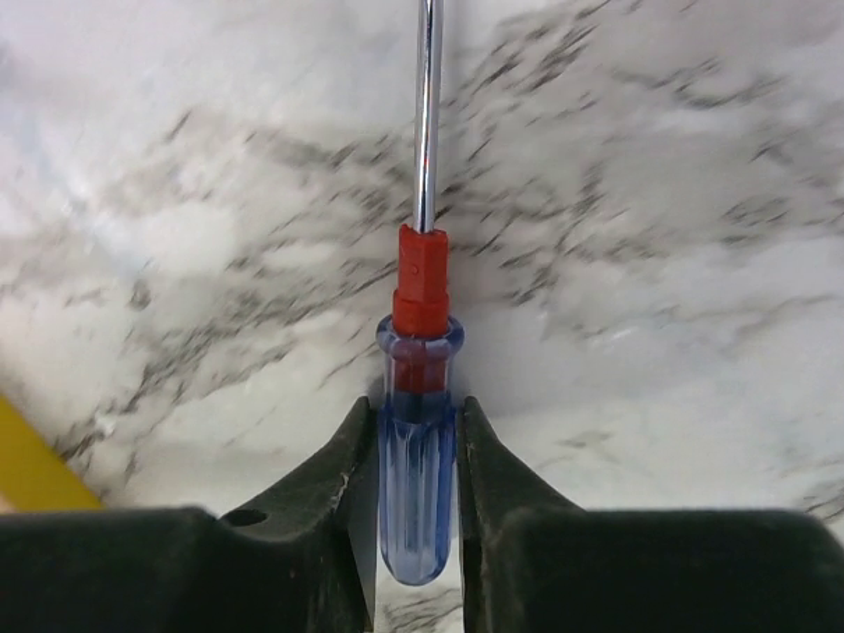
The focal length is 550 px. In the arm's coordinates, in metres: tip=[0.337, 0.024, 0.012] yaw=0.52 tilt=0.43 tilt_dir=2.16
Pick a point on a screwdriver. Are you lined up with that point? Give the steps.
Screwdriver: at (420, 338)
Where the gripper would land: (429, 410)
Gap right in the picture ≈ 0.001 m
Gap up in the picture ≈ 0.027 m
Picture right, in the arm's axes = (cos(yaw), sin(yaw)) = (cos(0.52), sin(0.52)) = (0.868, 0.497)
Picture up, in the arm's axes = (-sin(yaw), cos(yaw)) = (-0.497, 0.868)
Move = gap right × picture right + gap up × picture up = 0.001 × (0.868, 0.497) + 0.027 × (-0.497, 0.868) = (-0.013, 0.024) m
Goal = tip + move = (0.337, 0.024) + (-0.013, 0.024) = (0.324, 0.048) m
Distance to move = √((-0.013)² + 0.024²) = 0.027 m
Lined up (within 0.02 m)? 0.027 ≥ 0.02, so no
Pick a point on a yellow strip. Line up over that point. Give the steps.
Yellow strip: at (38, 481)
Where the gripper would land: (429, 410)
Gap right in the picture ≈ -0.109 m
Gap up in the picture ≈ -0.018 m
Picture right, in the arm's axes = (cos(yaw), sin(yaw)) = (cos(0.52), sin(0.52)) = (0.868, 0.497)
Picture up, in the arm's axes = (-sin(yaw), cos(yaw)) = (-0.497, 0.868)
Move = gap right × picture right + gap up × picture up = -0.109 × (0.868, 0.497) + (-0.018) × (-0.497, 0.868) = (-0.086, -0.070) m
Goal = tip + move = (0.337, 0.024) + (-0.086, -0.070) = (0.251, -0.046) m
Distance to move = √((-0.086)² + (-0.070)²) = 0.111 m
Lined up before the move (within 0.02 m)? 0.111 ≥ 0.02, so no
